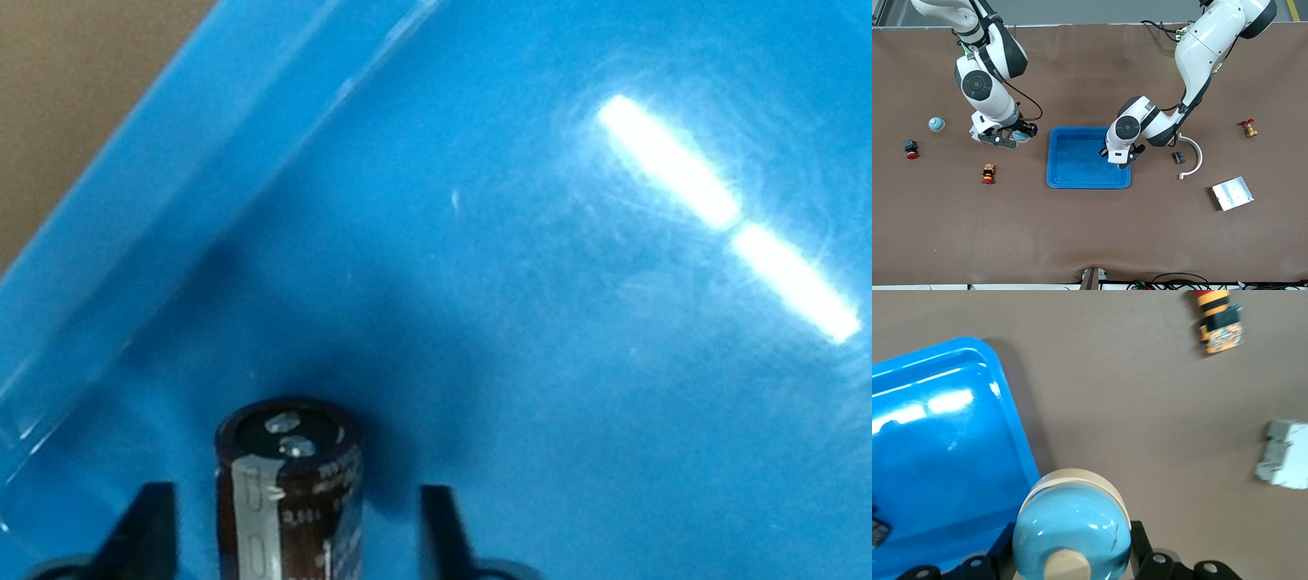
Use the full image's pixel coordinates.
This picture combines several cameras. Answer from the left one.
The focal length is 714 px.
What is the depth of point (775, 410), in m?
0.15
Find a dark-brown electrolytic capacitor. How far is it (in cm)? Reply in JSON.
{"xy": [291, 562], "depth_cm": 13.5}
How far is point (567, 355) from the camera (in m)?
0.15
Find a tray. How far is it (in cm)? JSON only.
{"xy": [628, 196], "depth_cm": 13.7}
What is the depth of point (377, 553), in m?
0.17
